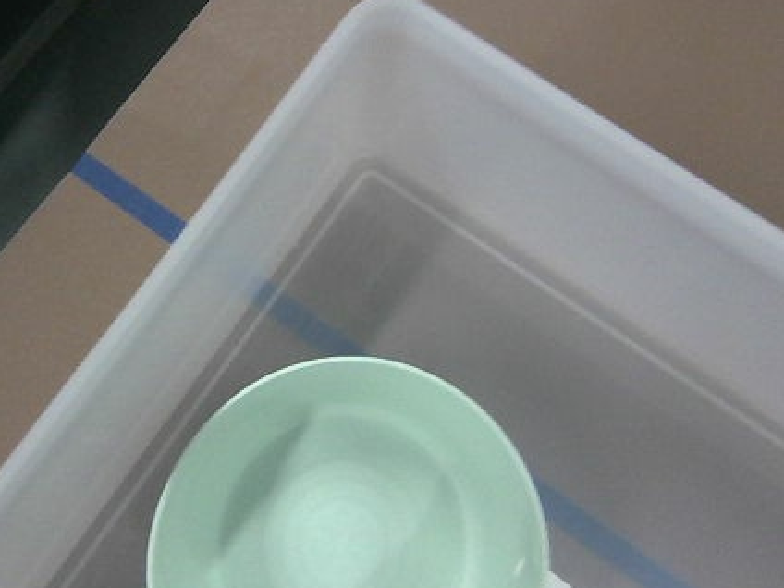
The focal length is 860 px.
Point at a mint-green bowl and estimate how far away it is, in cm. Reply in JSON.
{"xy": [348, 518], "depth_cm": 30.2}
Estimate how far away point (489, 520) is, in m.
0.29
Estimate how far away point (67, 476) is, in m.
0.24
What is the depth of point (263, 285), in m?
0.32
